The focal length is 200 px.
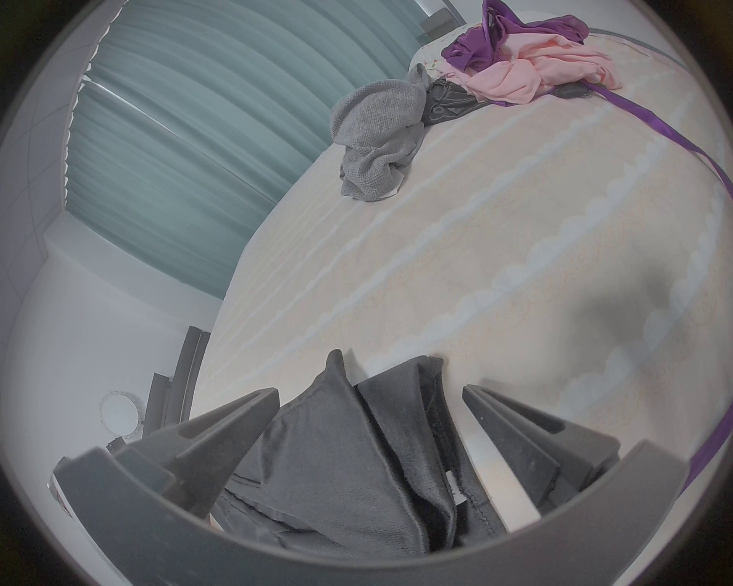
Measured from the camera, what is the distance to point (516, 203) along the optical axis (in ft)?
0.39

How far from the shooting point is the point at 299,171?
4.192 ft

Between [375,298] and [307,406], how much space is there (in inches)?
4.84

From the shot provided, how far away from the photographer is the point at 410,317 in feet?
0.48

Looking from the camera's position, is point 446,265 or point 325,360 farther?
point 325,360

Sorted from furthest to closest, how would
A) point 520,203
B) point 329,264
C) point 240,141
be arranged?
point 240,141 → point 329,264 → point 520,203

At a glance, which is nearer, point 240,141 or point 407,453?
point 407,453

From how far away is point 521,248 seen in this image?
0.11 m

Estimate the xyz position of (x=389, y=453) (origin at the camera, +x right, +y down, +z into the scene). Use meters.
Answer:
(0.015, 0.101, 0.103)

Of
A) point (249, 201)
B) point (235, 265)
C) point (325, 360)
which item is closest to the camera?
point (325, 360)

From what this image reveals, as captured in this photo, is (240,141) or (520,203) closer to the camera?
(520,203)

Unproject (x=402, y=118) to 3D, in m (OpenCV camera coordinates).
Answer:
(0.054, -0.252, 0.225)

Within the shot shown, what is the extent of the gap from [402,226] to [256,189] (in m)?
1.62

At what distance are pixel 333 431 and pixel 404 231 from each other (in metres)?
0.19

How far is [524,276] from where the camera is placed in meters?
0.10

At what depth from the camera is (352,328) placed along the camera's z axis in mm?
182

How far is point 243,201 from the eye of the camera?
54.43 inches

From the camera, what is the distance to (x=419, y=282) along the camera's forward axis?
0.15m

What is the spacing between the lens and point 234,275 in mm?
1152

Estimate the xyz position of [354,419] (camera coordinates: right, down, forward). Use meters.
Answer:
(-0.008, 0.095, 0.132)

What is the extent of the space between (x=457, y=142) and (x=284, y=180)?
1.48 meters

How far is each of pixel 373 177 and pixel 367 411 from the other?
236 millimetres

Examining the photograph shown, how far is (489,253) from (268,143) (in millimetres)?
1583
